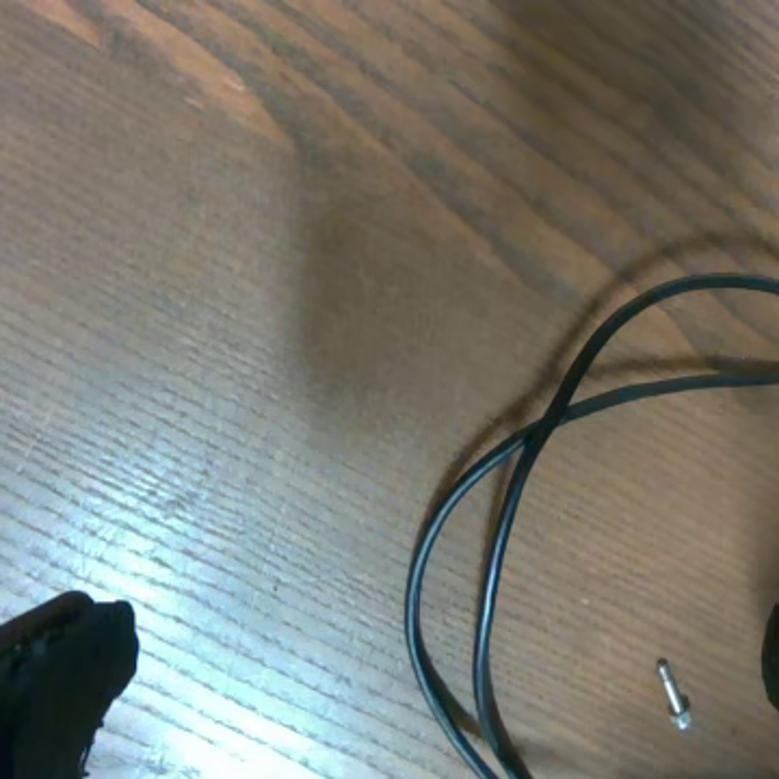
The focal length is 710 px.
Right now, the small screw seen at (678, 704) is 18 centimetres from the gripper tips.
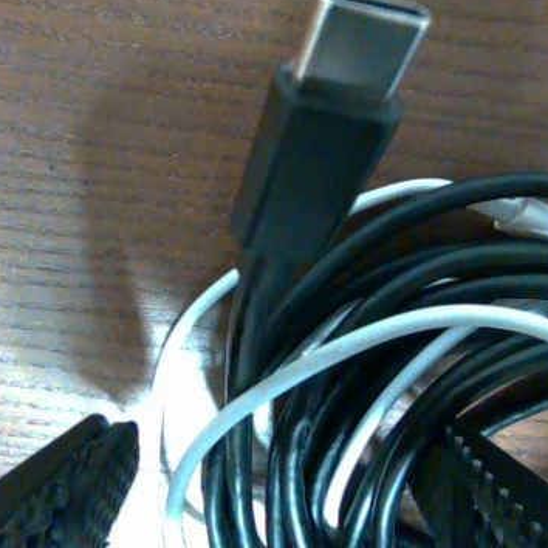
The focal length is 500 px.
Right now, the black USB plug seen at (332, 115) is 6 centimetres from the gripper tips.
